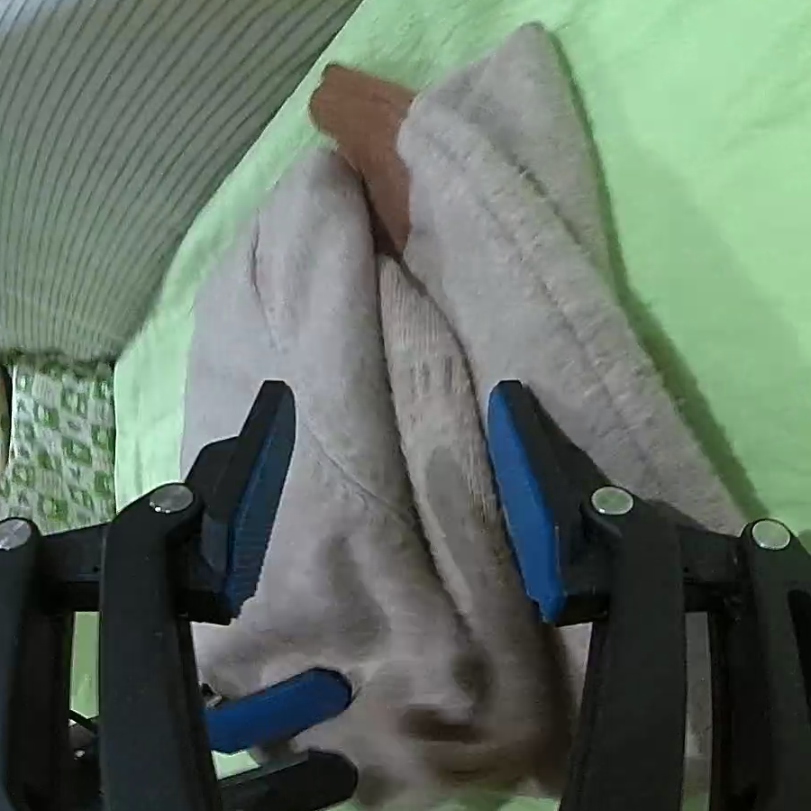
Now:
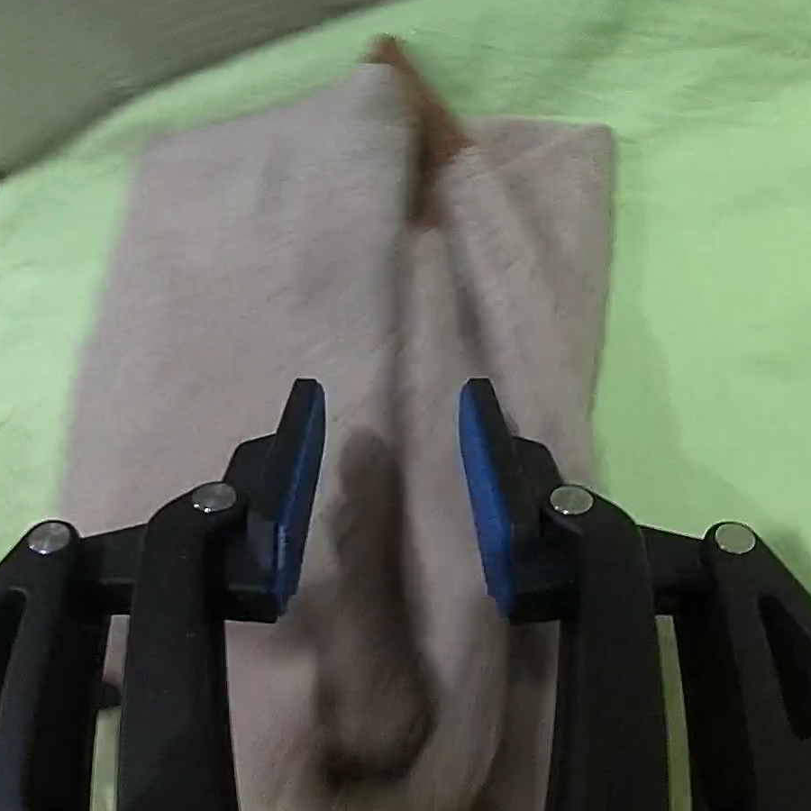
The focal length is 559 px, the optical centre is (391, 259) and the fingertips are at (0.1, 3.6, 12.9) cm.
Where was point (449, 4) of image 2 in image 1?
[372, 6]
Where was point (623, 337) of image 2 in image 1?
[629, 181]
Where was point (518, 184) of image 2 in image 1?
[480, 110]
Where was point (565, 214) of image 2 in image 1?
[523, 104]
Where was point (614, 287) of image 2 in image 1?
[603, 151]
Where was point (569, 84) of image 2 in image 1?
[497, 10]
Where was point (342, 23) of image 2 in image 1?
[310, 74]
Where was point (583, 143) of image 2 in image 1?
[515, 45]
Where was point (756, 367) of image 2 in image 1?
[762, 130]
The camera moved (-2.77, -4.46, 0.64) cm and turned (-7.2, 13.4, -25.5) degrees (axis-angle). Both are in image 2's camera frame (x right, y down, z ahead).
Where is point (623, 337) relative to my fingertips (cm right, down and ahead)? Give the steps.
In image 1: (629, 181)
Lens distortion: significant, but it mostly cancels in the depth
With the camera's turn undone = (629, 181) rotated by (7.2, -13.4, 25.5) degrees = (516, 195)
Shift in y = 195 − 337 = -142 px
Pixels from centre = 195 − 259 = -64 px
Depth = (focal length × move down − pixels from centre × move ahead) ÷ shift = (559 × (-4.46) − (-64) × 0.64) ÷ (-142) = (-2493.14 − (-40.96)) ÷ (-142) = -2452.18 ÷ (-142) = 17.3 cm
Right of the camera ≈ 7.7 cm
Down from the camera ≈ 2.6 cm
From the fingertips = (right, down, depth) − fingertips = (7.7, 2.6, 17.3) − (0.1, 3.6, 12.9) = (7.6, -1.0, 4.4) cm
Would closing now pinch that exact spot? no
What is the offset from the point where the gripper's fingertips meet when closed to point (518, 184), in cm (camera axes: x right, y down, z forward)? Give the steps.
In image 1: (480, 110)
Lens distortion: small
With the camera's turn undone = (480, 110) rotated by (7.2, -13.4, 25.5) degrees = (425, 64)
Shift in y = 64 − 184 = -120 px
Pixels from centre = 64 − 259 = -195 px
Depth = (focal length × move down − pixels from centre × move ahead) ÷ shift = (559 × (-4.46) − (-195) × 0.64) ÷ (-120) = (-2493.14 − (-124.8)) ÷ (-120) = -2368.34 ÷ (-120) = 19.7 cm
Right of the camera = (x − centre x) × depth ÷ focal length = (518 − 391) × 19.7 ÷ 559 = 4.5 cm
Down from the camera = (y − centre y) × depth ÷ focal length = (184 − 259) × 19.7 ÷ 559 = -2.6 cm
From the fingertips = (right, down, depth) − fingertips = (4.5, -2.6, 19.7) − (0.1, 3.6, 12.9) = (4.4, -6.2, 6.8) cm
Would closing now pinch that exact spot? no
